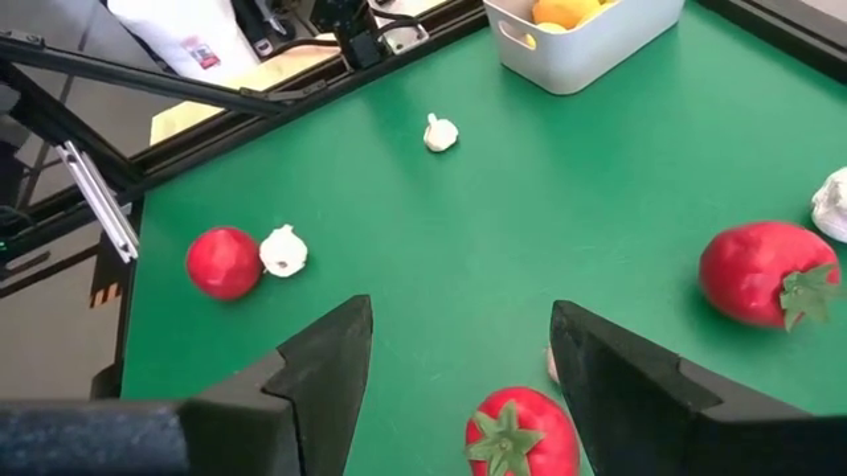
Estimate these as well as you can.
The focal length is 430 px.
> Horizontally, relative to the red tomato at x=221, y=262, is the red fruit at x=769, y=263 left or right in the picture?
right
> In this image, should the gripper shift left or right to widen the gap between itself and the white garlic bulb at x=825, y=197?
left
> If the red tomato at x=221, y=262 were pushed to the red fruit at x=769, y=263, would it move closer to the viewer or farther from the viewer?
closer
> Does a forward move of 18 inches take the gripper's fingertips past the white garlic bulb? Write 1 for yes and 0 for no.
1
